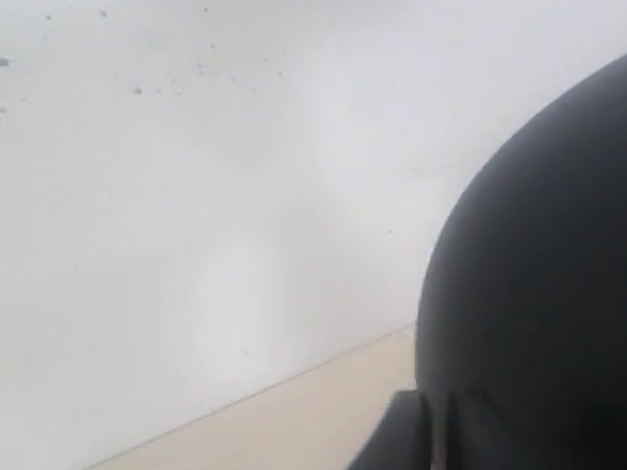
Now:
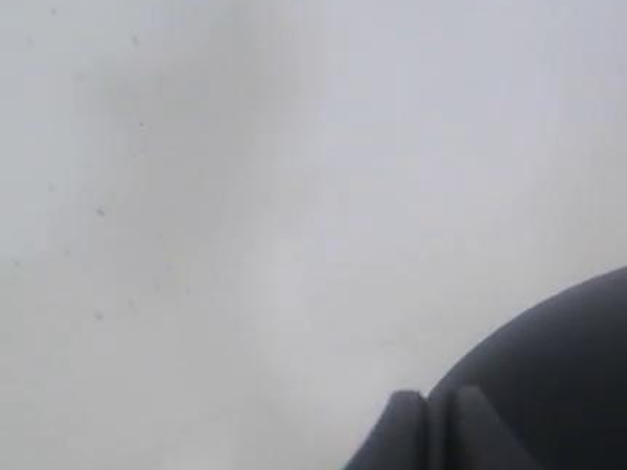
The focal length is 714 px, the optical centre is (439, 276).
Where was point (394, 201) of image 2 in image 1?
out of view
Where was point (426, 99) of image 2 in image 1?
out of view
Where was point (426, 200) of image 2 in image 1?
[503, 1]
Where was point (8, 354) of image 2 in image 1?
[36, 113]
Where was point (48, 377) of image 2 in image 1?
[80, 146]
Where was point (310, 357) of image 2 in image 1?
[358, 167]
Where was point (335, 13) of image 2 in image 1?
out of view
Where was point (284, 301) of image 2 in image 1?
[334, 100]
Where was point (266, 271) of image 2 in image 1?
[317, 61]
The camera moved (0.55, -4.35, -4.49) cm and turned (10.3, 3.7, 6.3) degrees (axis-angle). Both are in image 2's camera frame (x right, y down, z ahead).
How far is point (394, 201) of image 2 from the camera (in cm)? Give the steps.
Same point in image 1: out of view, so can't triangulate
Depth by eye ≈ 60.3 cm
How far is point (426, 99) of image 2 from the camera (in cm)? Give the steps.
Same point in image 1: out of view, so can't triangulate
Depth by eye ≈ 58.5 cm
